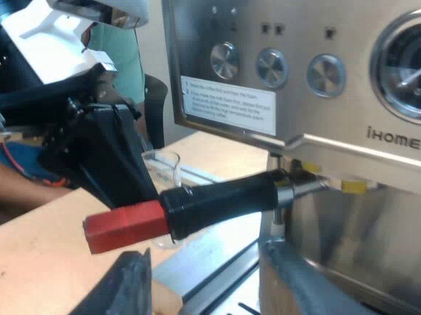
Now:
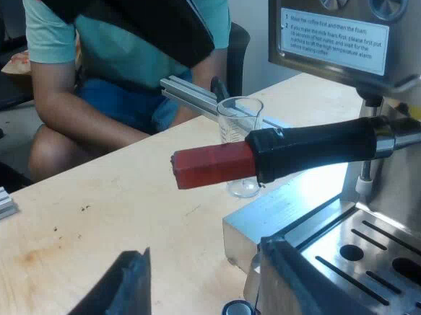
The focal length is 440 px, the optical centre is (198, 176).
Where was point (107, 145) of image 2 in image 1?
[25, 205]
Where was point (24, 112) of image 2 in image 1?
out of view
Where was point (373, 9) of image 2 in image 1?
[260, 78]
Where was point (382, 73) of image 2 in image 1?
[274, 134]
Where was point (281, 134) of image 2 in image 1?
[190, 192]
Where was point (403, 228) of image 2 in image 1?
[316, 265]
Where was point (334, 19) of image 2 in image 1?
[228, 86]
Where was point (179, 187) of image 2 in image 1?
[92, 252]
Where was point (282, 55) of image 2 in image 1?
[186, 117]
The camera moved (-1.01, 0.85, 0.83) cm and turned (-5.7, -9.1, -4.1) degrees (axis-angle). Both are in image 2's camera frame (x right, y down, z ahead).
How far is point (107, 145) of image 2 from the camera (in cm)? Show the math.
Same point in image 1: (25, 205)
Lens distortion: small
Corrected for the turn = (25, 205) rotated by (5.7, 9.1, 4.1) degrees = (102, 151)
Shift in y = 151 - 145 = 6 px, too small to triangulate
Estimated depth ≈ 82.6 cm
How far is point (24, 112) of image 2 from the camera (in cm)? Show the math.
Same point in image 1: out of view, so can't triangulate
Estimated depth ≈ 239.4 cm
